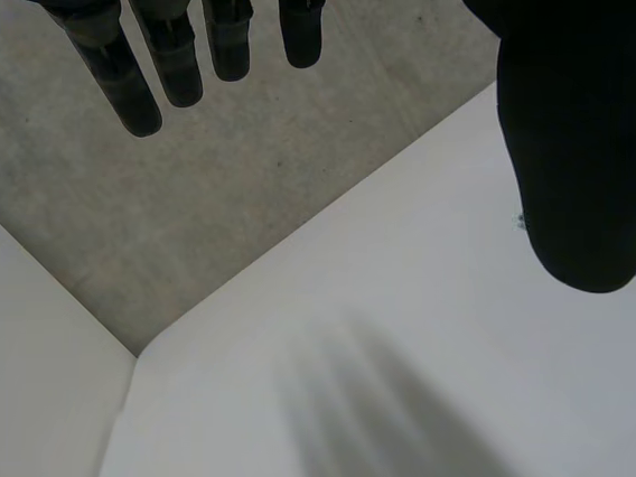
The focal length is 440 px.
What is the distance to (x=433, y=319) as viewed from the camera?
0.33 meters

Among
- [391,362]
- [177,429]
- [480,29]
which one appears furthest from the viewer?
[480,29]

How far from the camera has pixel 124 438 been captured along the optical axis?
46.0cm

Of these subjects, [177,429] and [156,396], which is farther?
[156,396]

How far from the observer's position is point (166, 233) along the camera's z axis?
656 mm

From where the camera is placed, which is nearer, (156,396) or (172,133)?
(156,396)

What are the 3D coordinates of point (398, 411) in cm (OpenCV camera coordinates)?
(5.0, 10.8, 27.5)

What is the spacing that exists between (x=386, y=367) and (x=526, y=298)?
105 millimetres

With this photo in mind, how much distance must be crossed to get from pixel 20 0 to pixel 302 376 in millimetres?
576

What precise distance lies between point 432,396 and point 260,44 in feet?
1.77

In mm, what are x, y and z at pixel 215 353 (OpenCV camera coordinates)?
(-116, 130, 499)

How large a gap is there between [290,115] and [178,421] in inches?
17.40

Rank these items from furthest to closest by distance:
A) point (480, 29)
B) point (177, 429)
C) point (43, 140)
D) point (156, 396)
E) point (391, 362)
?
point (480, 29) > point (43, 140) > point (156, 396) > point (177, 429) > point (391, 362)

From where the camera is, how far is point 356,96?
0.68m

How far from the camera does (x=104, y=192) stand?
0.62m

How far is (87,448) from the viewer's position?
0.45 meters

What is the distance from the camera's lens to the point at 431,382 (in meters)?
0.28

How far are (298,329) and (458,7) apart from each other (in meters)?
0.57

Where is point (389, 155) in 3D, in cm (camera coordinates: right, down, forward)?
(11.5, -13.6, 71.3)

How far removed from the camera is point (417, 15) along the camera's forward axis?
670 millimetres

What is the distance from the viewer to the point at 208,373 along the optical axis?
469 millimetres

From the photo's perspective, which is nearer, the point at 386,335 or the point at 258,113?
the point at 386,335

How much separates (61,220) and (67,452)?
32.7cm
